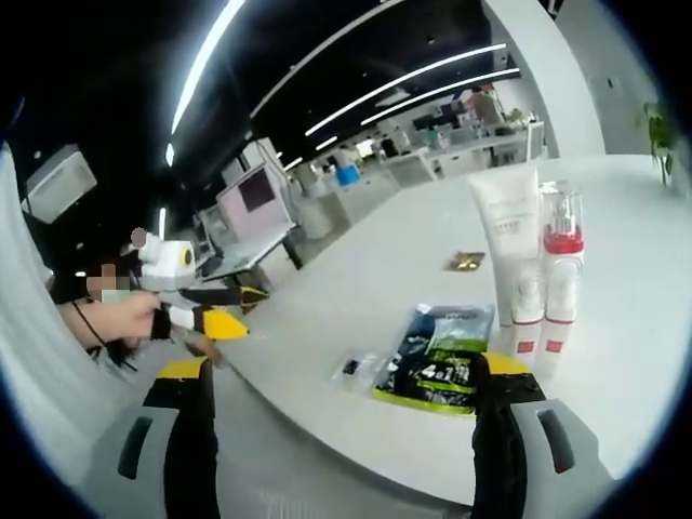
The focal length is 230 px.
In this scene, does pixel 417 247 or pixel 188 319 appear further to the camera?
pixel 417 247

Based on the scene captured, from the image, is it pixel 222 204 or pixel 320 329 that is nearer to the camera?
pixel 320 329

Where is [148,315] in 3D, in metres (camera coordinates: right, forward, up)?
(-0.262, 0.221, -0.075)

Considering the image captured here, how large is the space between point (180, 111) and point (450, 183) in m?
2.780

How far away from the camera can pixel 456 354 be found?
8.79 inches

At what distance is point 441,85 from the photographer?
11.120ft

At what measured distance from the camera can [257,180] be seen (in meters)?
0.733

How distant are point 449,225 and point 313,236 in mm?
3454

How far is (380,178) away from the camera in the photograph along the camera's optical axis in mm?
2592

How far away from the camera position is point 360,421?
0.205m

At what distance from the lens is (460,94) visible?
10.957ft

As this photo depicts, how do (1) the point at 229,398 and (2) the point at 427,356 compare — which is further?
(1) the point at 229,398

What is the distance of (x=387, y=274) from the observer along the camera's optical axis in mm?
478

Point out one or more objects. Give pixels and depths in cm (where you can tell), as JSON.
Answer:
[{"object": "small clear packet", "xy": [357, 371]}, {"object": "red band", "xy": [563, 245]}, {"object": "tall white tube", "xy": [508, 254], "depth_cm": 15.4}]

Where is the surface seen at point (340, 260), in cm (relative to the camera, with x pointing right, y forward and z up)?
(-0.7, 68.2, 0.1)

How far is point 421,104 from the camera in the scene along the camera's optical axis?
3.784 meters

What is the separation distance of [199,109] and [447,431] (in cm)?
101.1

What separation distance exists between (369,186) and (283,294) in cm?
239.3
